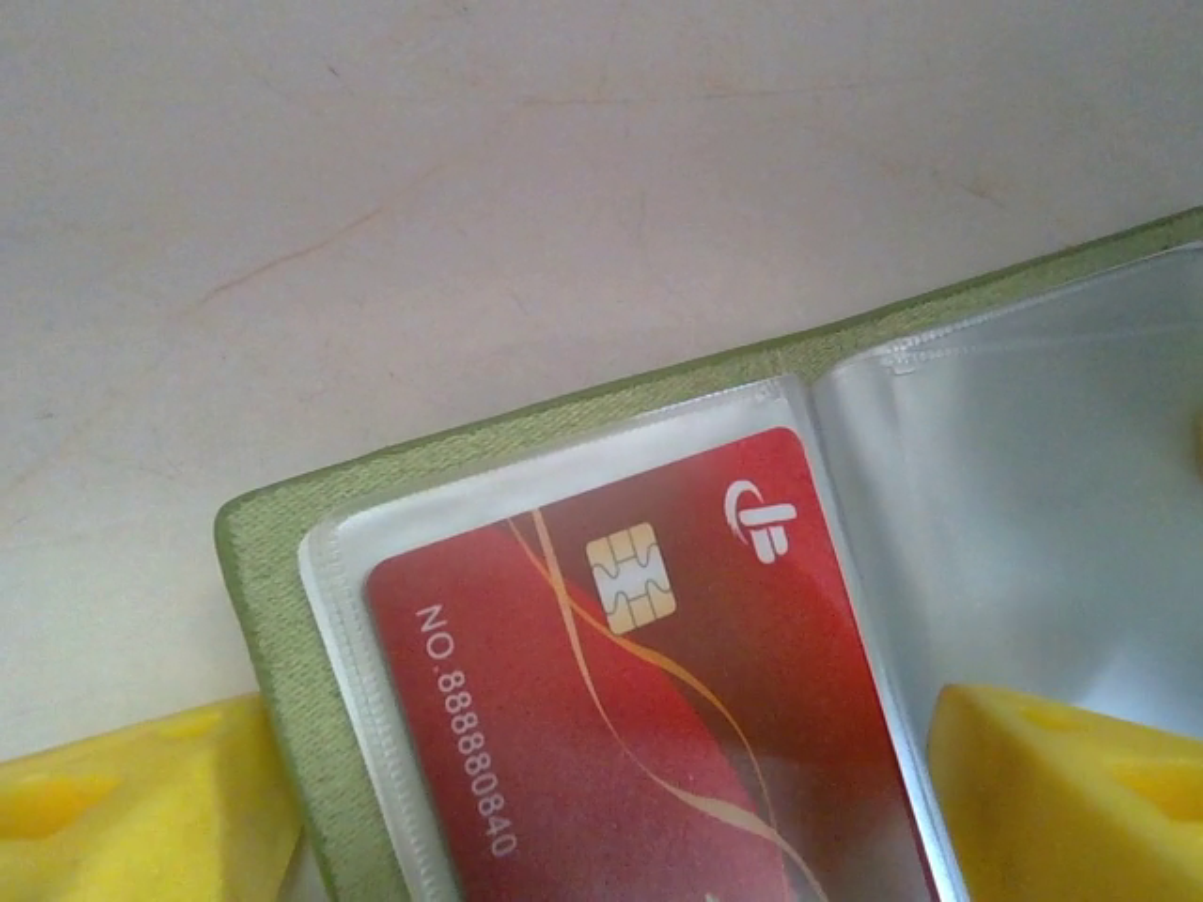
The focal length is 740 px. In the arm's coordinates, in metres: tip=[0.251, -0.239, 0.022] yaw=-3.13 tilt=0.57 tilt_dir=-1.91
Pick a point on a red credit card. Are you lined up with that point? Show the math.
Red credit card: at (632, 681)
Going straight down, the gripper lands at: (614, 725)
Offset right in the picture: about -0.001 m
Offset up in the picture: about 0.009 m
Picture right, in the arm's axes = (cos(yaw), sin(yaw)) = (cos(-3.13), sin(-3.13)) = (-1.000, -0.012)
Picture up, in the arm's axes = (-sin(yaw), cos(yaw)) = (0.012, -1.000)
Move = offset right * picture right + offset up * picture up = -0.001 * (-1.000, -0.012) + 0.009 * (0.012, -1.000) = (0.001, -0.009) m
New position = tip + move = (0.251, -0.239) + (0.001, -0.009) = (0.252, -0.248) m
Distance to move = sqrt(0.001^2 + (-0.009)^2) = 0.009 m
Lined up (within 0.02 m)? 0.009 < 0.02, so yes
